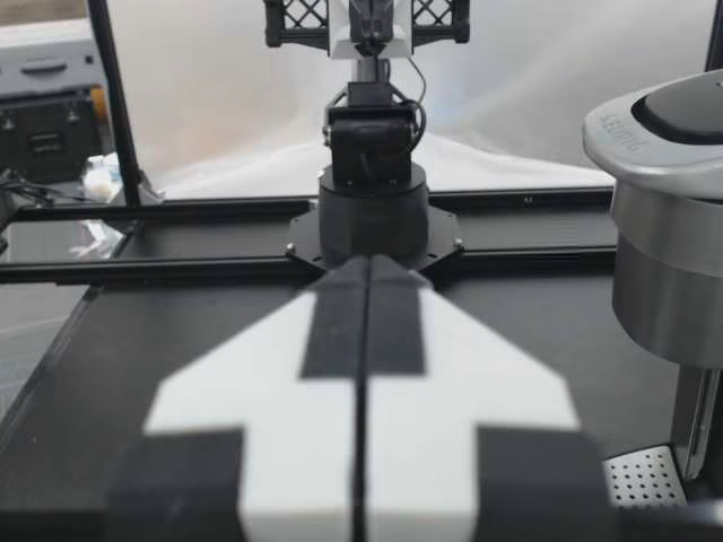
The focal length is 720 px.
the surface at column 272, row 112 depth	1.02 metres
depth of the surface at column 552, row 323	0.72 metres
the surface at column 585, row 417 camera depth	0.59 metres
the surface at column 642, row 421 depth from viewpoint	0.58 metres
